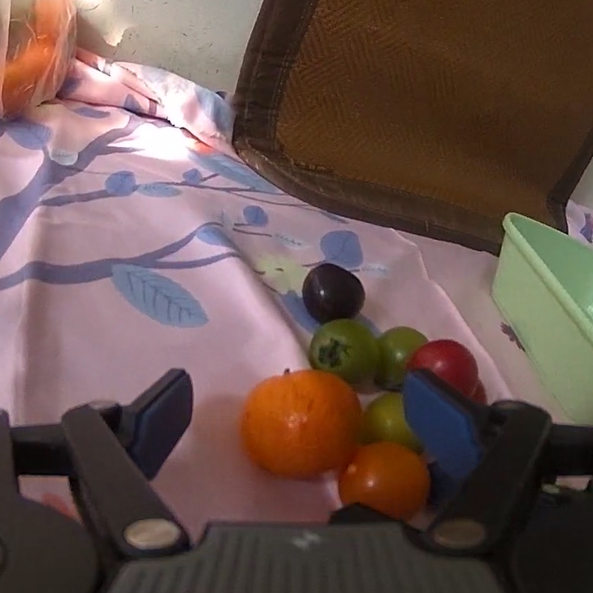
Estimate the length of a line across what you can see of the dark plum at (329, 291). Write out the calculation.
True size ≈ 2.9 cm
Endpoints: (302, 297), (362, 285)
Apparent size = √((362 − 302)² + (297 − 285)²) = 61 px
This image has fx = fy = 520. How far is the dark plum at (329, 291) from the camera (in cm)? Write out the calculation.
Distance from the camera = focal length × true size / apparent size = 520 × 2.9 / 61 = 24.7 cm
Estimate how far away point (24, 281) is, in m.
0.170
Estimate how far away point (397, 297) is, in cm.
29.2
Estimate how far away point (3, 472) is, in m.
0.068
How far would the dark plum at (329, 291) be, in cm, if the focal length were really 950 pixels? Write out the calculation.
Distance from the camera = focal length × true size / apparent size = 950 × 2.9 / 61 = 45.2 cm
